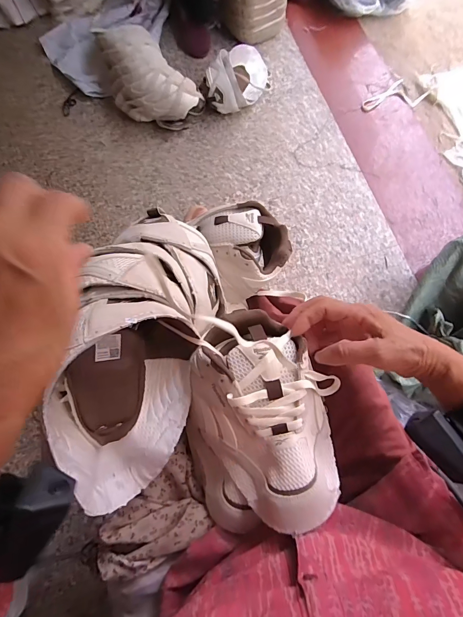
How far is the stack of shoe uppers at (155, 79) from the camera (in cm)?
95.7
